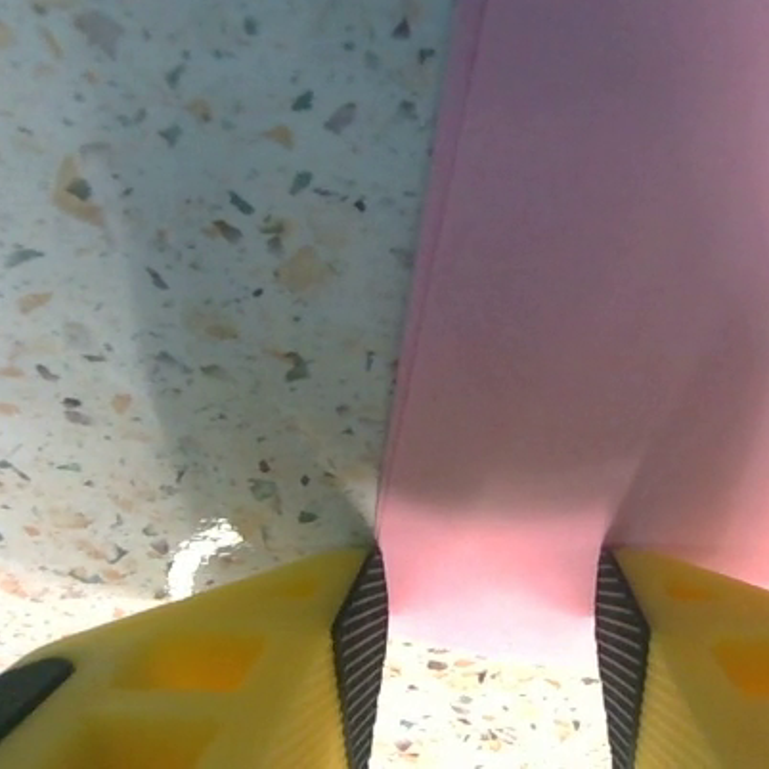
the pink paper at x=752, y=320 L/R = right
